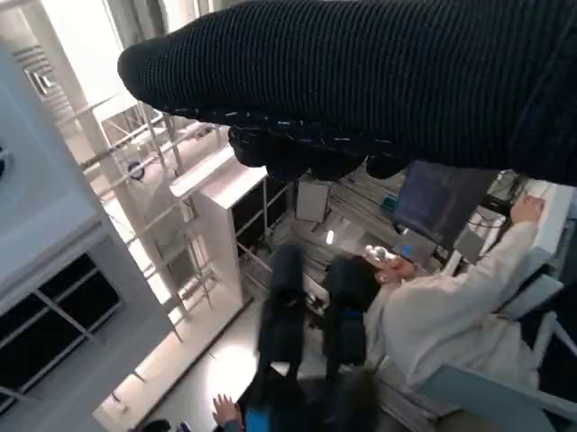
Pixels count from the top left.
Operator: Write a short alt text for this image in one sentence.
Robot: A tilted view past black ribbed gripper fingers of a bright indoor workspace with pale frames and racks.
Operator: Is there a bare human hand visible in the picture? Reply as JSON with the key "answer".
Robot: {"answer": "yes"}
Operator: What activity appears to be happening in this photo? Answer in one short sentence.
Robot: Someone seems to be working by hand at a cluttered bench or rack while the gripper's camera looks on.
Operator: At what distance from the camera does the white sleeve @ <450, 314> appear? Tell me briefly.
Robot: Approximately 961 mm.
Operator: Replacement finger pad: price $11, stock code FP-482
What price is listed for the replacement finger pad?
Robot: $11
Operator: Distance of the white sleeve @ <450, 314> relative to the spot @ <378, 82>? Tell me briefly.
Robot: 1035 mm or so.
